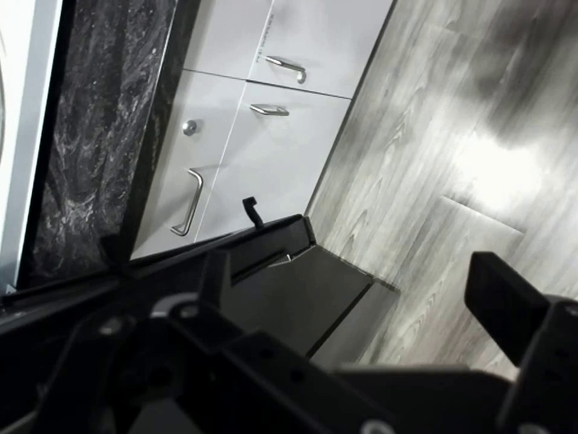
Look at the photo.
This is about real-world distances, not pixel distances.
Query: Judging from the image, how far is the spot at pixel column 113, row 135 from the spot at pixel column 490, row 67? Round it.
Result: About 96 cm
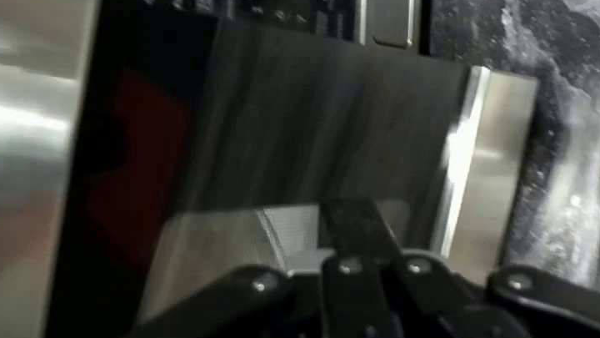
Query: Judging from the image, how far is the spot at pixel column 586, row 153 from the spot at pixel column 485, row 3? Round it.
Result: About 11 cm
